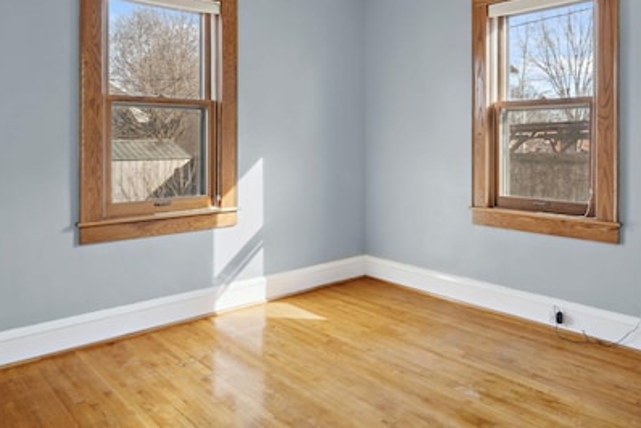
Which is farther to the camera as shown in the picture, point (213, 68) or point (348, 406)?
point (213, 68)

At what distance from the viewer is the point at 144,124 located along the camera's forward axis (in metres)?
3.68

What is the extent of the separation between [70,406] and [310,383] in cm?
116

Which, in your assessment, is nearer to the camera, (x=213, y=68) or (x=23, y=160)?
(x=23, y=160)

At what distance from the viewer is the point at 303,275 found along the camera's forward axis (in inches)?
180

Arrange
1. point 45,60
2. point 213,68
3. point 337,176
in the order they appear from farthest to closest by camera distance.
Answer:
point 337,176
point 213,68
point 45,60

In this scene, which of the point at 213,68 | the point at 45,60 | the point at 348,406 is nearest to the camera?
the point at 348,406

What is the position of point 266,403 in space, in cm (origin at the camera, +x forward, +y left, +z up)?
(269, 25, -92)

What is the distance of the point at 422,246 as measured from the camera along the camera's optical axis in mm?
4433

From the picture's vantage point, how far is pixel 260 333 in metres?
3.62

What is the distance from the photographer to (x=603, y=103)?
3063 millimetres

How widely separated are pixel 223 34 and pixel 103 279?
6.24 ft

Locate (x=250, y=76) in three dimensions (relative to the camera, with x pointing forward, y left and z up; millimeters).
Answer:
(4079, 540, 1094)

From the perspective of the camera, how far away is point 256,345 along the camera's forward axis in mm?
3427

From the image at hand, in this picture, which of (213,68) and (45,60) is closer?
(45,60)

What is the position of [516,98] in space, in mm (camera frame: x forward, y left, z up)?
(3659, -1464, 859)

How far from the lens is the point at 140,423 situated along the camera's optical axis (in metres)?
2.57

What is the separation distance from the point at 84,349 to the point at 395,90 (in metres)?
3.05

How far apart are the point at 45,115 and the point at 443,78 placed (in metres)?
2.82

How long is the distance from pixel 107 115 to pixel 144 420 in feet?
6.30

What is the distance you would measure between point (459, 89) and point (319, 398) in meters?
2.55

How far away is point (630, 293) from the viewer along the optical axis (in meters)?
3.07

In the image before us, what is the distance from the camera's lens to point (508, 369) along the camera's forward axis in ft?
9.55
